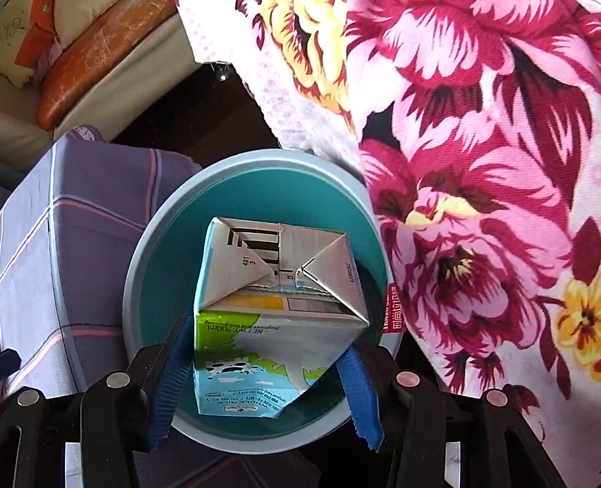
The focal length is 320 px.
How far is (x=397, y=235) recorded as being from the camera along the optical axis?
14.3 centimetres

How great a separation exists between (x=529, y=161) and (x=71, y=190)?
0.39 m

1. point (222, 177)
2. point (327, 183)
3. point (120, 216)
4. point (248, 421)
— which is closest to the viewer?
point (248, 421)

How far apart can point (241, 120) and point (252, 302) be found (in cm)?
98.1

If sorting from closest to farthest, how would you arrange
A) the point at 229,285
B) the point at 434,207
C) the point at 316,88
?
the point at 229,285, the point at 434,207, the point at 316,88

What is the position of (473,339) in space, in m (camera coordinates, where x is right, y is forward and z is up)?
(0.079, 0.124, -0.042)

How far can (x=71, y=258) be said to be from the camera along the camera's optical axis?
9.49 inches

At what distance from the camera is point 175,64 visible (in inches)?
32.29

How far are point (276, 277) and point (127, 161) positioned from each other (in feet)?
1.31

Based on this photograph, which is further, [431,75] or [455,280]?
[455,280]

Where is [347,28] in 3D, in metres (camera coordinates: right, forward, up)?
(0.022, 0.111, 0.090)

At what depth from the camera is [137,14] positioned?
667 mm

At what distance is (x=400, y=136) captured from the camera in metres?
0.12

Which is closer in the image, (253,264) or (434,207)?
(253,264)

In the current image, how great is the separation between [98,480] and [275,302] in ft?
0.20

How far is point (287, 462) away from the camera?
0.35 m

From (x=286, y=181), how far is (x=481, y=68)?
0.20 meters

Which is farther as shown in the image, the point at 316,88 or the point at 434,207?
the point at 316,88

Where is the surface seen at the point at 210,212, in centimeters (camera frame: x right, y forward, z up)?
(-8.8, 29.8, 3.1)

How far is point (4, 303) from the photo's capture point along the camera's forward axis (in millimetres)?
251

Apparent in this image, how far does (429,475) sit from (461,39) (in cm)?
12.5

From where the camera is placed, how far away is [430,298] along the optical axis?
140 millimetres

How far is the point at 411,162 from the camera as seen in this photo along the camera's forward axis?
120mm
